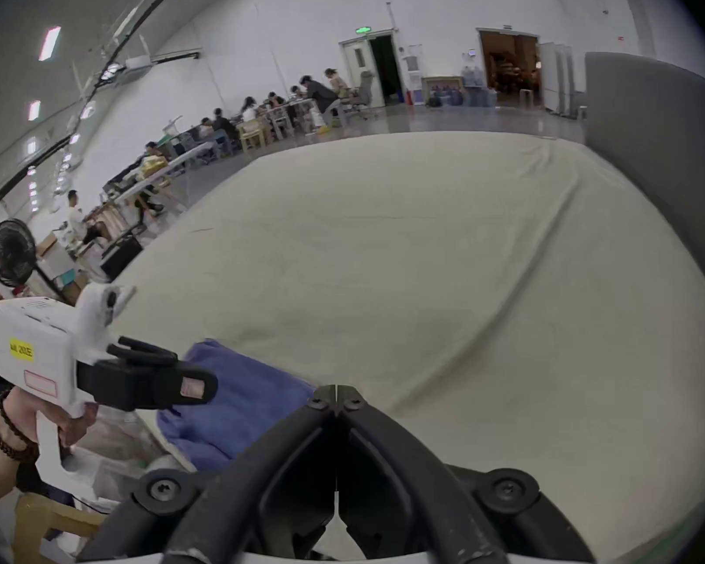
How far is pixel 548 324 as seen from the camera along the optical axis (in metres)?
0.282

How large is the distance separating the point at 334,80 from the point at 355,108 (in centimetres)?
80.3

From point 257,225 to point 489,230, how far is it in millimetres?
602

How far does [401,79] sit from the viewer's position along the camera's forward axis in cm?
487.6

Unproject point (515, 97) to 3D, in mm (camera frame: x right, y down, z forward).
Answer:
(4576, -4965, 4580)

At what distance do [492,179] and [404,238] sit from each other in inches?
14.71

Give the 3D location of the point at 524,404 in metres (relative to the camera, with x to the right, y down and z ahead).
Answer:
(0.203, 0.143, 0.224)

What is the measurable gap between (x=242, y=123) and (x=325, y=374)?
5646 mm

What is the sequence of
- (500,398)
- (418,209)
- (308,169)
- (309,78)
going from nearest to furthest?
(500,398) < (418,209) < (308,169) < (309,78)

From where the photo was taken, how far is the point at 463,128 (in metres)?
2.959

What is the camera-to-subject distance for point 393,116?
14.236 feet

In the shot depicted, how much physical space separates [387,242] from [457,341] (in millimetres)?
248

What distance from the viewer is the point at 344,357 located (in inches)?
12.91

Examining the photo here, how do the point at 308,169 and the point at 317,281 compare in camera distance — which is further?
the point at 308,169

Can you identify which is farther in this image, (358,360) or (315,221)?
(315,221)

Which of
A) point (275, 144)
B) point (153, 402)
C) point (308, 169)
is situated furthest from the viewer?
point (275, 144)

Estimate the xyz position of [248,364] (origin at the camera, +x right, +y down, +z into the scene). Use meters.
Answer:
(-0.140, 0.113, 0.308)

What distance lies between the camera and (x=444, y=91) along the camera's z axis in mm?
4359

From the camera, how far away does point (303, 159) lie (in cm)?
110.4

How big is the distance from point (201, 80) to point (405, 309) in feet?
32.423

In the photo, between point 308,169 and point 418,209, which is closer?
point 418,209

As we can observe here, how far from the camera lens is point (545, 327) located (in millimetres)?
282

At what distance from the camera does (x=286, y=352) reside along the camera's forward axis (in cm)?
35.1
